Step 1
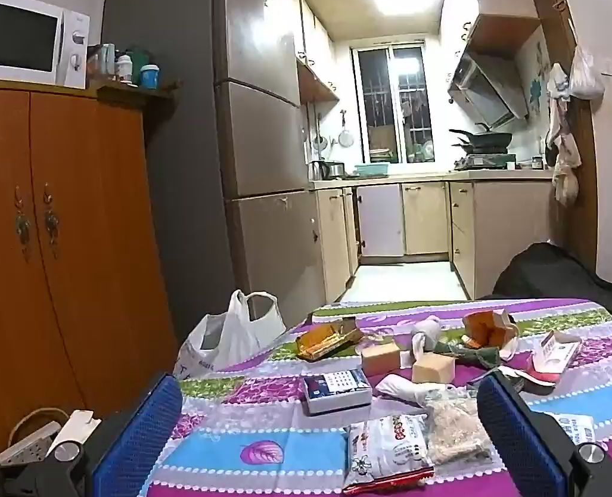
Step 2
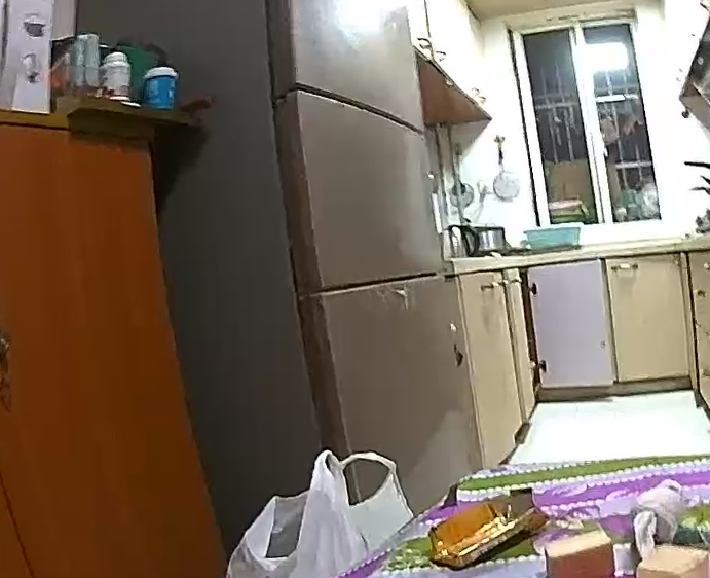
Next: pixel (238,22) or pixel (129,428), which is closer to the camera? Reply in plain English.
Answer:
It looks like pixel (129,428) is nearer.
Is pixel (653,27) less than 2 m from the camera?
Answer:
No.
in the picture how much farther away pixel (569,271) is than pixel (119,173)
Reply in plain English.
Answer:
2.16 m behind.
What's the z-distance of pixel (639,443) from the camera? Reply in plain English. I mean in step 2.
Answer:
Depth: 2.23 m.
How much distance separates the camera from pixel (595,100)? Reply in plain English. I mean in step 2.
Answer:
That's 3.54 m.
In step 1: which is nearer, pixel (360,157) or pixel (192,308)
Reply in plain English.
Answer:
Pixel (192,308).
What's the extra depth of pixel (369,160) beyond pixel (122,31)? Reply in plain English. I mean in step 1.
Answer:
About 2.65 m further away.
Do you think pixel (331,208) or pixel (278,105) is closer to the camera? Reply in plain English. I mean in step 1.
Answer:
The closer one is pixel (278,105).
